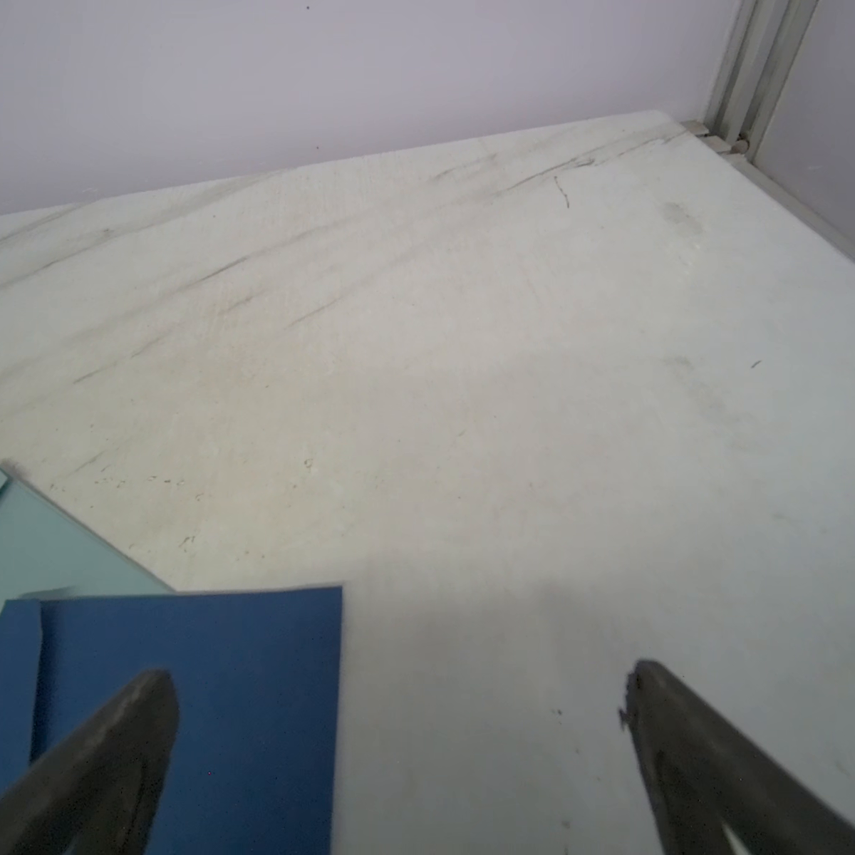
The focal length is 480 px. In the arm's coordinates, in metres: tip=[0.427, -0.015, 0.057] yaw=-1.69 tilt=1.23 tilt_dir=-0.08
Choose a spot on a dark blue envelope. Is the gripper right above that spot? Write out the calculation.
Dark blue envelope: pixel (247, 651)
Spot straight below the gripper: (411, 743)
Gap right in the picture ≈ -0.049 m
Gap up in the picture ≈ 0.022 m
Picture right, in the arm's axes = (cos(yaw), sin(yaw)) = (cos(-1.69), sin(-1.69)) = (-0.119, -0.993)
Picture up, in the arm's axes = (-sin(yaw), cos(yaw)) = (0.993, -0.119)
Move = gap right · picture right + gap up · picture up = -0.049 · (-0.119, -0.993) + 0.022 · (0.993, -0.119) = (0.028, 0.046) m
Goal = tip + move = (0.427, -0.015) + (0.028, 0.046) = (0.455, 0.031) m
Distance to move = √(0.028² + 0.046²) = 0.054 m
Lined up (within 0.02 m)? 0.054 ≥ 0.02, so no
